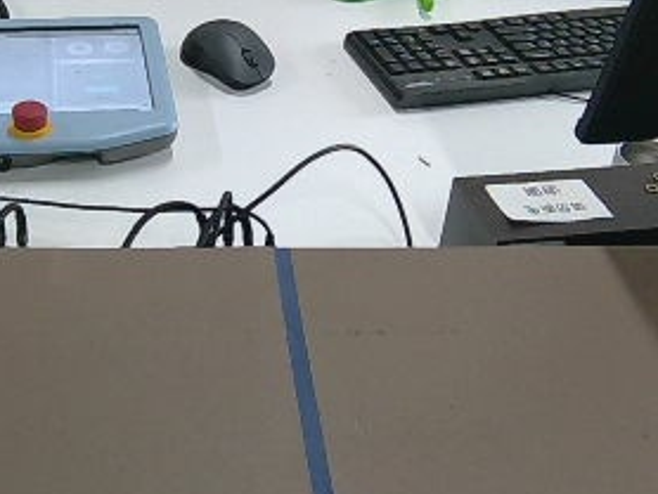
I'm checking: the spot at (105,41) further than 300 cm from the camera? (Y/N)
N
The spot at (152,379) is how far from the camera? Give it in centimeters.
The camera is 57.5 cm from the spot at (152,379).
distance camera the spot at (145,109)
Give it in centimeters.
92.5 cm or so.
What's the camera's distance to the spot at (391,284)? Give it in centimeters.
Looks like 66.0 cm.
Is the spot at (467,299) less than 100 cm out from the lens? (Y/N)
Y
